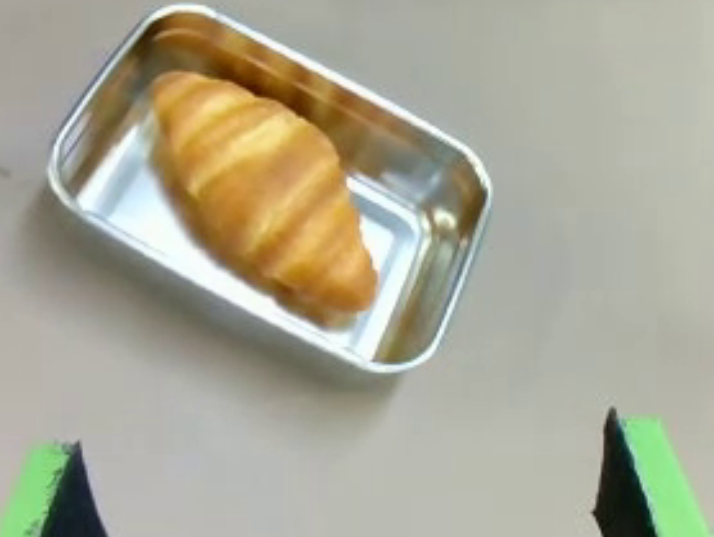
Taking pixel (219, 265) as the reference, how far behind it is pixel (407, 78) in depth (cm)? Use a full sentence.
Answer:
The offset in depth of pixel (407, 78) relative to pixel (219, 265) is 8.8 cm.
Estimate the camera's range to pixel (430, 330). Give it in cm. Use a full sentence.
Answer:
The estimated depth of pixel (430, 330) from the camera is 42.5 cm.
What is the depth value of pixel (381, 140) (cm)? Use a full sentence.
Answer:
Relative to the camera, pixel (381, 140) sits at a depth of 44.6 cm.
